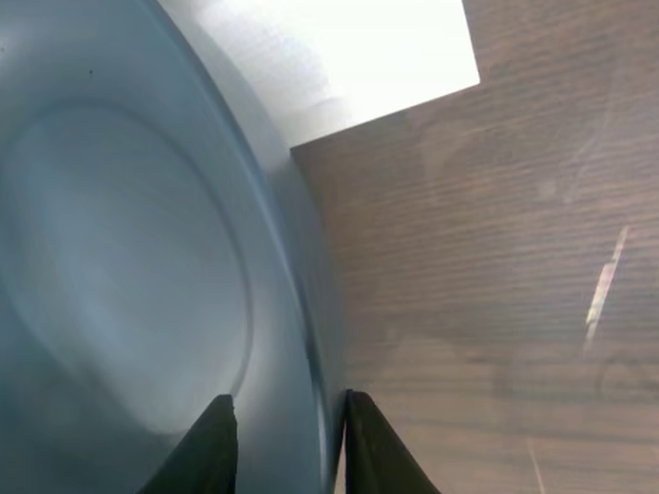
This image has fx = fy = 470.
Guess how far pixel (547, 480) is from the lens.

approximately 130 mm

what's the real distance pixel (501, 152) to pixel (556, 445)

approximately 77 mm

Is pixel (251, 275) less than 100 mm out from the lens?

no

